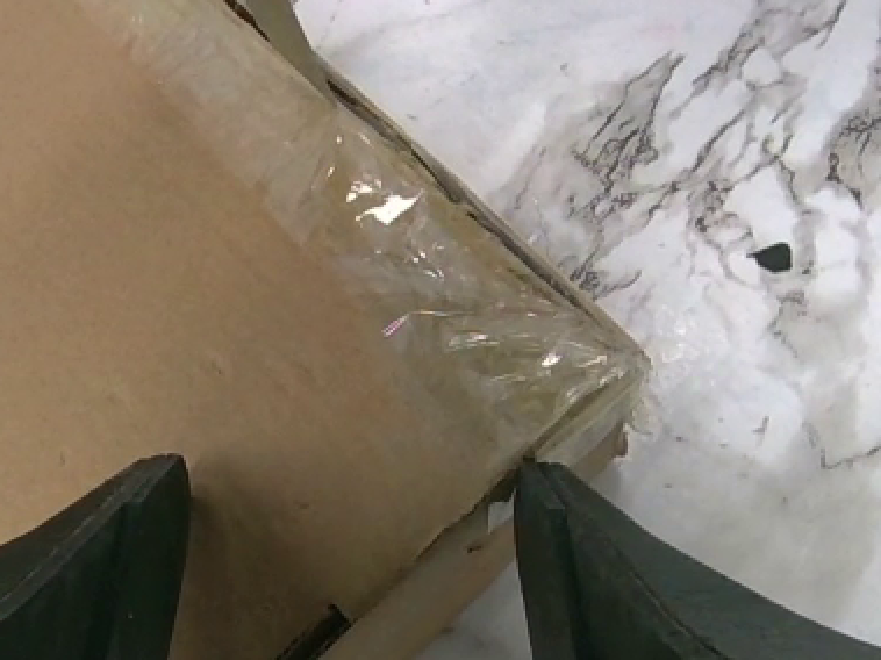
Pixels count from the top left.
Horizontally, the box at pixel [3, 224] is offset from the gripper to the left.
The axial distance from the jaws to the box is 5.8cm.
